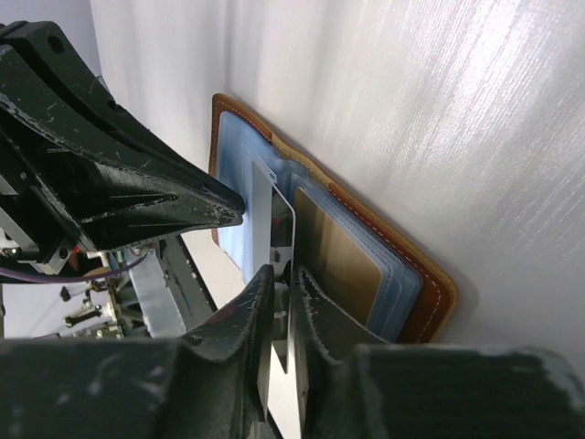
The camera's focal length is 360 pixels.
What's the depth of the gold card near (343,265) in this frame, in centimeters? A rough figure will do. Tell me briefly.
From the lens, the gold card near (343,265) is about 13 cm away.
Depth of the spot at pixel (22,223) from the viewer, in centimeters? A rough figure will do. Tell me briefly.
The spot at pixel (22,223) lies at roughly 16 cm from the camera.
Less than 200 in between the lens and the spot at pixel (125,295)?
yes
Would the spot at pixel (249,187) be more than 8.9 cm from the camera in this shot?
yes
